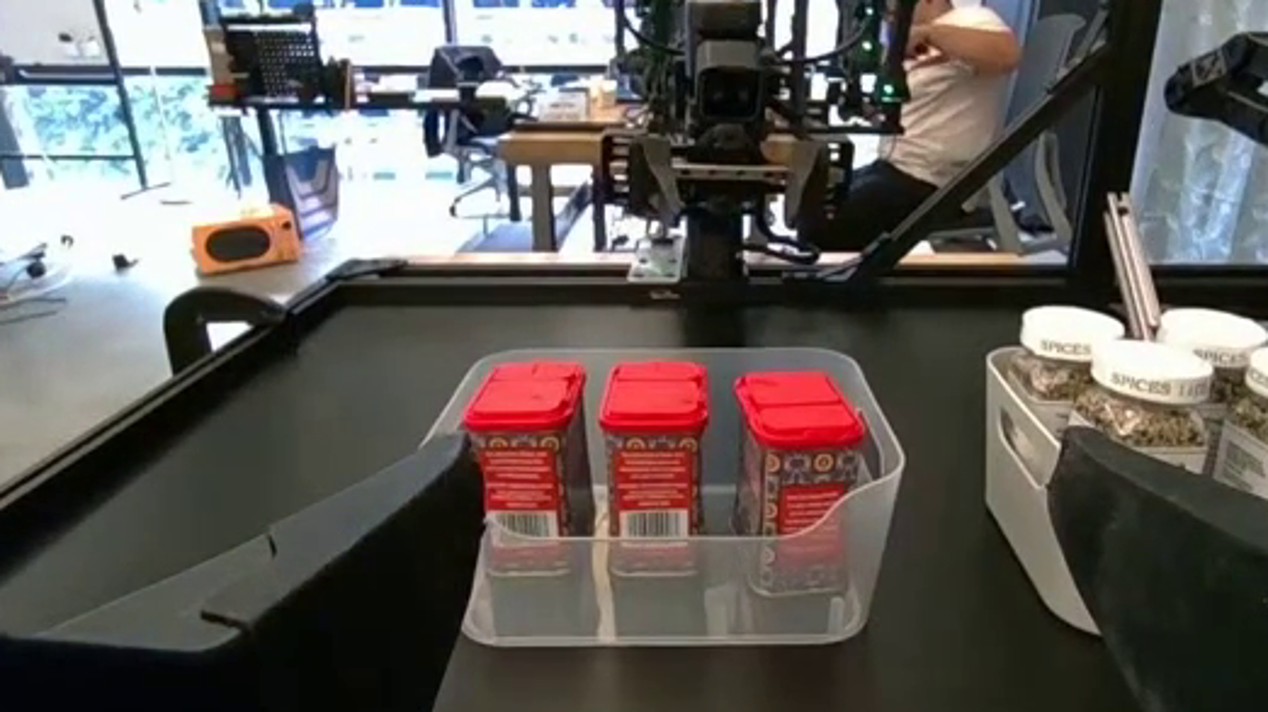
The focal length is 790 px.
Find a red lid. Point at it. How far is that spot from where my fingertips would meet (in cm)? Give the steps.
Where the fingertips would meet: at (767, 473), depth: about 11.0 cm
Red lid: at (647, 404), depth: about 32.9 cm
Ahead = object depth - fingertip depth = 32.9 - 11.0 = 21.9 cm
Right of the fingertips: about -3.0 cm
Down from the fingertips: about 1.0 cm
Straight-line distance = sqrt(ahead^2 + right^2 + down^2) = sqrt(21.9^2 + (-3.0)^2 + 1.0^2) = 22.1 cm
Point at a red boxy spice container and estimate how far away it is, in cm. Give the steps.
Location: (802, 426)
Edge pixels: (799, 372), (803, 590)
Size in pixels = sqrt((803 - 799)^2 + (590 - 372)^2) = 218 px
Real size: about 9.4 cm
Distance = focal length * real size / size in pixels = 790 * 9.4 / 218 = 34.1 cm
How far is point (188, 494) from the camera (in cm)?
38.2
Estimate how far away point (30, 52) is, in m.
3.03
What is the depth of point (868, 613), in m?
0.31
